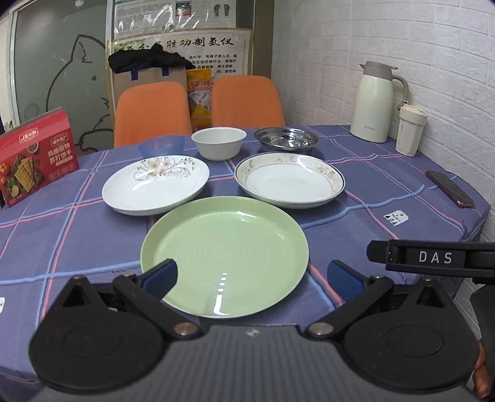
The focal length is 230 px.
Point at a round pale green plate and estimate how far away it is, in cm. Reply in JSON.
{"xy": [225, 255], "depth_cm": 25.1}
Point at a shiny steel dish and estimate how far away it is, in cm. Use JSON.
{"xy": [286, 139], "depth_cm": 50.9}
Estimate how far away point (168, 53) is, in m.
1.05
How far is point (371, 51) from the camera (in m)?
0.63
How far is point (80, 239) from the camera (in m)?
0.25
